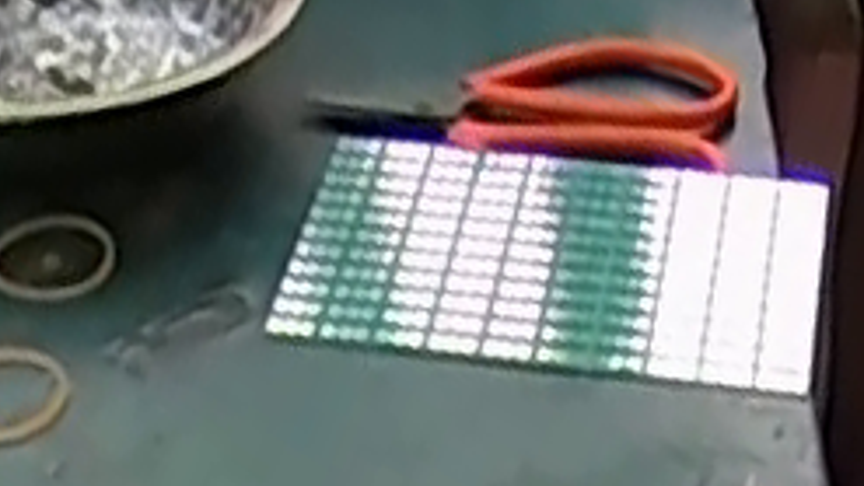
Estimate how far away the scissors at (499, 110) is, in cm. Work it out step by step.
Edges: (311, 101), (726, 137)
True span parallel to the image plane ≈ 11.2 cm
Span in the image = √((726 − 311)² + (137 − 101)²) = 417 px
Focal length ≈ 2010 px
Distance from the camera = focal length × true span / span in the image = 2010 × 11.2 / 417 = 54.0 cm
